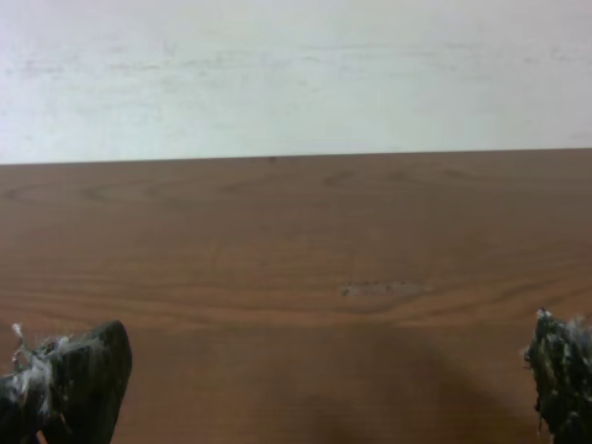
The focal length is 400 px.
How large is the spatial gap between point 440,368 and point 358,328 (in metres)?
0.069

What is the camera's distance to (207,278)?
0.392m

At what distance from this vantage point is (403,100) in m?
0.565

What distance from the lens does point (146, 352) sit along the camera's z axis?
321mm

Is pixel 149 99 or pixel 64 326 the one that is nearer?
pixel 64 326

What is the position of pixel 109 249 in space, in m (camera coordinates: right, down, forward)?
(-0.201, 0.030, 0.444)

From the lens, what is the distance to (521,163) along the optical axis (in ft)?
1.806

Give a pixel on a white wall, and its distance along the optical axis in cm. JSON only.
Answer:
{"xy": [327, 62], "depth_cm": 54.8}

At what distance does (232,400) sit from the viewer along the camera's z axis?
0.278 meters

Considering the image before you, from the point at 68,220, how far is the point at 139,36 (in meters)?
0.263

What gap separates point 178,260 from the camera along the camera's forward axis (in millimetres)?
419

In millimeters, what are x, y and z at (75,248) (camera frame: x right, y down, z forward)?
(-240, 29, 452)

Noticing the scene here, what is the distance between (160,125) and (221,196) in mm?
176

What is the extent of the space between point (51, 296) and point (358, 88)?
446mm

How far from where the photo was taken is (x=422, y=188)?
51.1 cm

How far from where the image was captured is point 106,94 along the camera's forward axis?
23.53 inches

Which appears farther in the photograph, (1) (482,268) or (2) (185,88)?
(2) (185,88)
